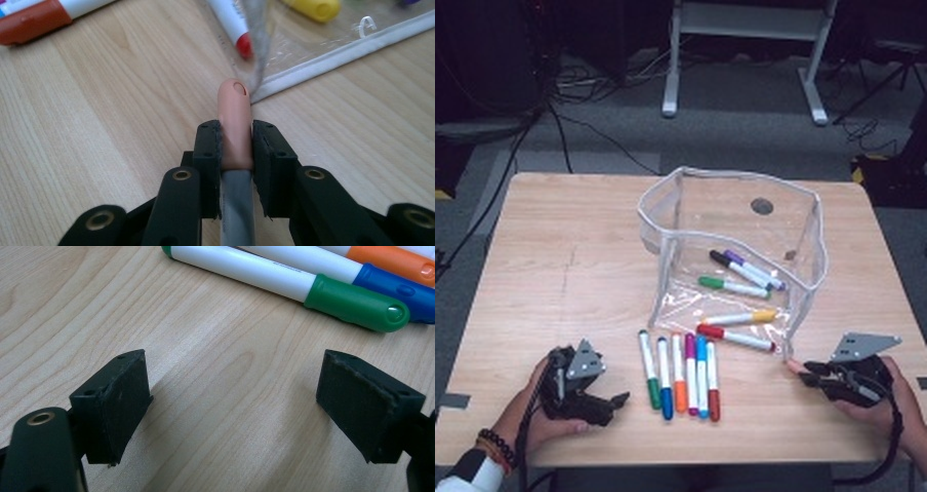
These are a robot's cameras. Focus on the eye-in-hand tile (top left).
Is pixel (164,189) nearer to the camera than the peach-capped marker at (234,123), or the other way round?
Pixel (164,189).
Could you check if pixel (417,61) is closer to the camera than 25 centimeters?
Yes.
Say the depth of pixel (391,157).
11.7 centimeters.
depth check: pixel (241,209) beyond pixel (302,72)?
No.
